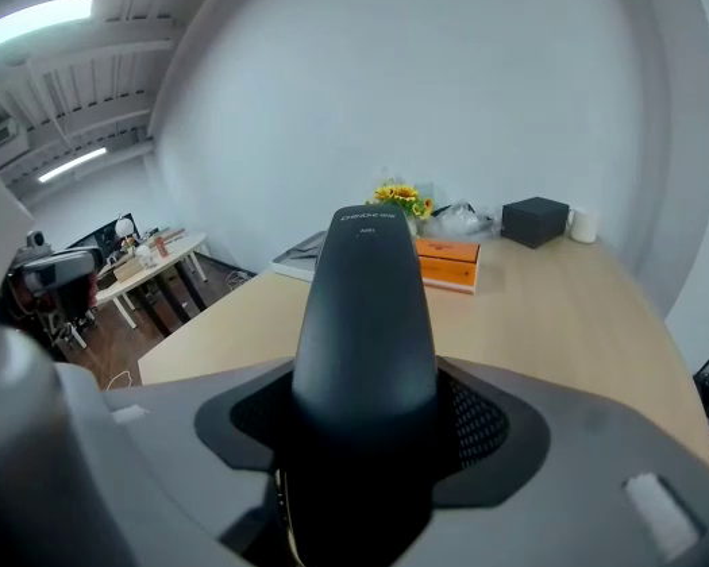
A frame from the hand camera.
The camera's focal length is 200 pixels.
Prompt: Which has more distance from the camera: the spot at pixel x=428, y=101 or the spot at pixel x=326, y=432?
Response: The spot at pixel x=428, y=101

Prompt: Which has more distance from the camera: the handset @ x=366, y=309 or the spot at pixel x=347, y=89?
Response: The spot at pixel x=347, y=89

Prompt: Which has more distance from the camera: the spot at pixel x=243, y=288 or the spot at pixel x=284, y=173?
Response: The spot at pixel x=284, y=173

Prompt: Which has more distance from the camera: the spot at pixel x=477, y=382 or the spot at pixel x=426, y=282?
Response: The spot at pixel x=426, y=282

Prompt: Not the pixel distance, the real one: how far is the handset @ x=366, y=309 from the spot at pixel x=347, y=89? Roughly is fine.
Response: ~101 cm

